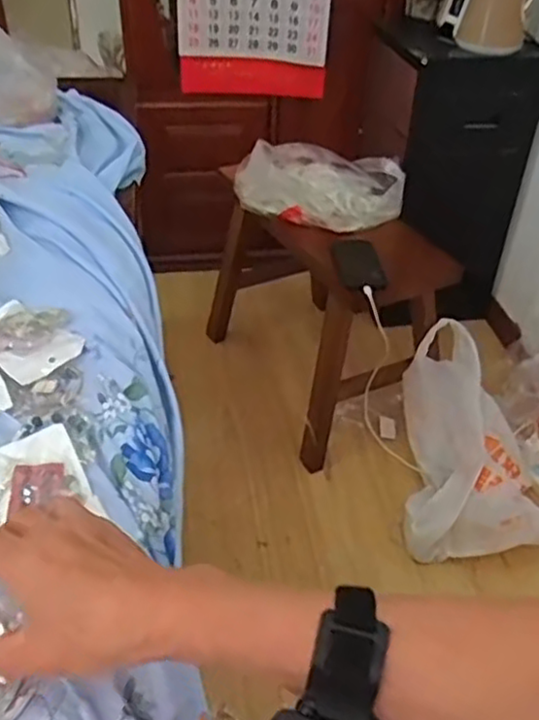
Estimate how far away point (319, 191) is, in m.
1.357
